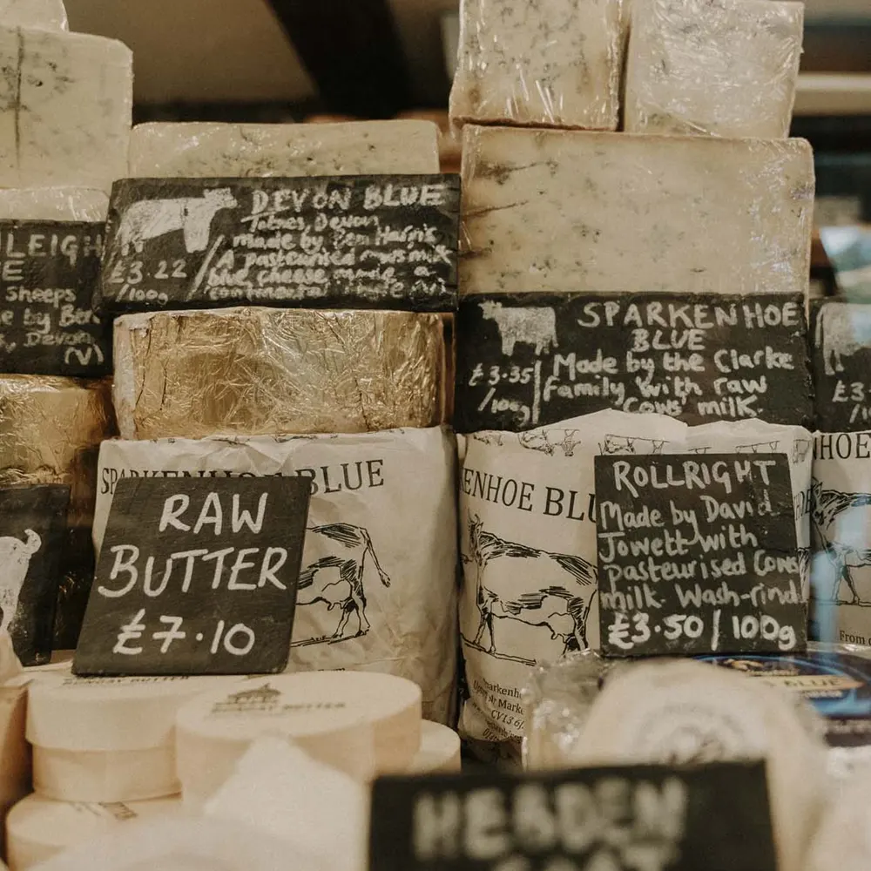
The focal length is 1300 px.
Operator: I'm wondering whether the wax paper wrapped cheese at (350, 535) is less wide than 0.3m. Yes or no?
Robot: yes
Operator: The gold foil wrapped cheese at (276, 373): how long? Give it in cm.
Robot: Looks like 19cm.
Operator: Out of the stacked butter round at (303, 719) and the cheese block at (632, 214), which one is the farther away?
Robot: The cheese block.
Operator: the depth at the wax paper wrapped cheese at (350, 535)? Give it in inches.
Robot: The camera is 29in from the wax paper wrapped cheese at (350, 535).
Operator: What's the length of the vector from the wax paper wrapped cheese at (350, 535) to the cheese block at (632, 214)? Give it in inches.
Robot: Around 10in, point to point.
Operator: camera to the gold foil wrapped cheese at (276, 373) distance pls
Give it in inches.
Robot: Approximately 29in.
